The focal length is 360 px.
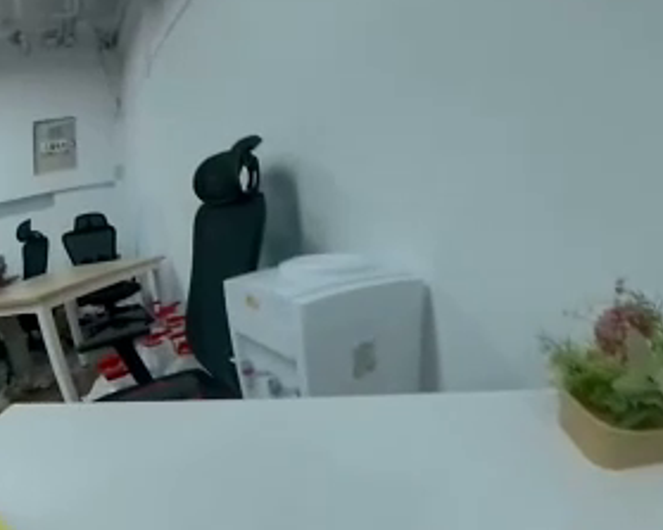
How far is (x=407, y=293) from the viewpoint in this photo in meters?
0.673

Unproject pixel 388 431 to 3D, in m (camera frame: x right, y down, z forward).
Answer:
(0.049, 0.157, 0.316)

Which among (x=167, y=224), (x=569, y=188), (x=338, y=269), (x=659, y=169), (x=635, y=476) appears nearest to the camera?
(x=635, y=476)

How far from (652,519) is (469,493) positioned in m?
0.150

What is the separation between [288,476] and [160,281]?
2570 mm

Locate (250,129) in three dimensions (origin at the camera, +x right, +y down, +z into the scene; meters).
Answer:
(-0.284, -0.465, 1.308)

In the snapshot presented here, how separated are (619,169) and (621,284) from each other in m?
0.162

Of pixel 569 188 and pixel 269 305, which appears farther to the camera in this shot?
pixel 269 305

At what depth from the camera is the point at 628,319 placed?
27.6cm

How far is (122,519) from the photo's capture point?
0.232 metres

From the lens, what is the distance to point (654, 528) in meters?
0.137

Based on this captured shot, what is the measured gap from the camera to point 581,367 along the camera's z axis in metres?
0.279

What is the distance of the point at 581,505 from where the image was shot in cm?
18.1

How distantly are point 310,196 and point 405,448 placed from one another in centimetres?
82.9

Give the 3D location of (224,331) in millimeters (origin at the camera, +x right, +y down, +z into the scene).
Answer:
(-301, 174, 1023)

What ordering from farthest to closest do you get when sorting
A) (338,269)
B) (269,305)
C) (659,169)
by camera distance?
(338,269)
(269,305)
(659,169)

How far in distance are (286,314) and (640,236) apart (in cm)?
52.8

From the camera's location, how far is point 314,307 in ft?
1.823

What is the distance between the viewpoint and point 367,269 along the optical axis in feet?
2.279

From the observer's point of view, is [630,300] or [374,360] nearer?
[630,300]

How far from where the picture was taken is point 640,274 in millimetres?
378

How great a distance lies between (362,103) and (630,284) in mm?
669

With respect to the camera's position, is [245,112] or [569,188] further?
[245,112]
